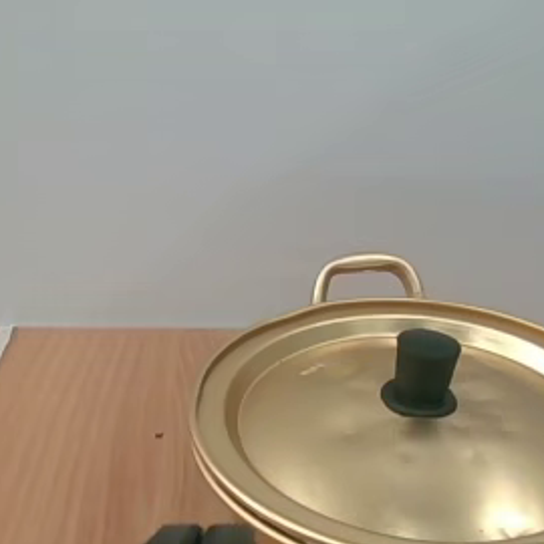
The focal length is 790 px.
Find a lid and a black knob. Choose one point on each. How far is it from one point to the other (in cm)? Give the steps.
Lid: at (393, 432), depth: about 26.3 cm
Black knob: at (418, 391), depth: about 26.9 cm
Difference across the image: about 1.6 cm
Depth difference = 26.9 - 26.3 = 0.6 cm
Straight-line distance = sqrt(difference across the image^2 + depth difference^2) = sqrt(1.6^2 + 0.6^2) = 1.7 cm
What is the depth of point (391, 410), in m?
0.271
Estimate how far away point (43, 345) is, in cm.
46.6
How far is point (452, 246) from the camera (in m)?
0.471
